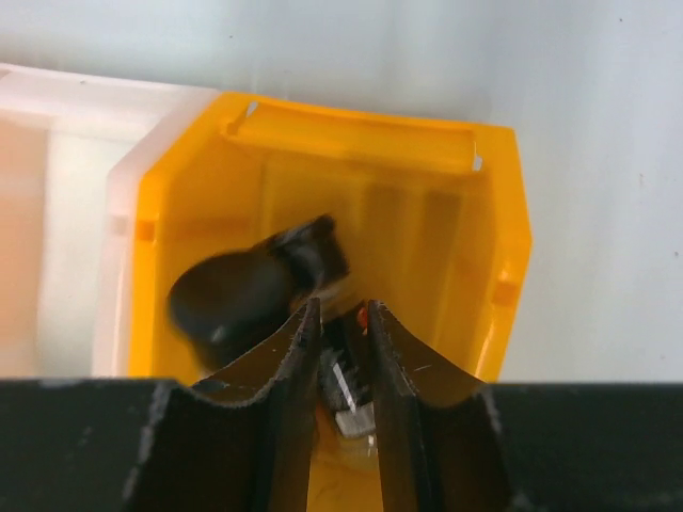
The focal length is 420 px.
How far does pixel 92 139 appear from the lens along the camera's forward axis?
21.3 cm

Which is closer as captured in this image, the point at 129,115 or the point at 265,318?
the point at 265,318

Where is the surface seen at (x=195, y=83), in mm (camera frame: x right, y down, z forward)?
(-74, -86, 203)

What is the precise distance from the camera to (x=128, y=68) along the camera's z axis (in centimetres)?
20.6

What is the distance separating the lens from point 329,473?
193 mm

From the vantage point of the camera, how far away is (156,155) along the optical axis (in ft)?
0.46

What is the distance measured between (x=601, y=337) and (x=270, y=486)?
176 mm

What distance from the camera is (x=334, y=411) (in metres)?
0.17

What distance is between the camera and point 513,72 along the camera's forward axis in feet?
0.59

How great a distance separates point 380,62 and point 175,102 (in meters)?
0.09

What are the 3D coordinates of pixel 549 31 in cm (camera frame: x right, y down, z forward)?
(8.6, -9.7, 17.5)

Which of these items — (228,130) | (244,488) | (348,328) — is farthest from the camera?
(348,328)

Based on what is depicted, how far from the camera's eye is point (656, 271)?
18.0 cm

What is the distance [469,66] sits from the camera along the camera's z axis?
0.598 feet

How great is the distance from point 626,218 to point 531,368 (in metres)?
0.08

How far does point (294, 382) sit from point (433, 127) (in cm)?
12.0

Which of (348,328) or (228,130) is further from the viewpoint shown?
(348,328)

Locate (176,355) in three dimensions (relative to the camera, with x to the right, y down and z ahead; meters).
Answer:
(-0.062, 0.035, 0.152)

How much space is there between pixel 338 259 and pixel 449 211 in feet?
0.18

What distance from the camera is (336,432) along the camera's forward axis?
7.12 inches

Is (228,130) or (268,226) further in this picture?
(268,226)

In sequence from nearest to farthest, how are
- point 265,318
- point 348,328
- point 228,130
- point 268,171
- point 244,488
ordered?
1. point 244,488
2. point 265,318
3. point 228,130
4. point 348,328
5. point 268,171

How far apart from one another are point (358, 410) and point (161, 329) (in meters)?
0.08
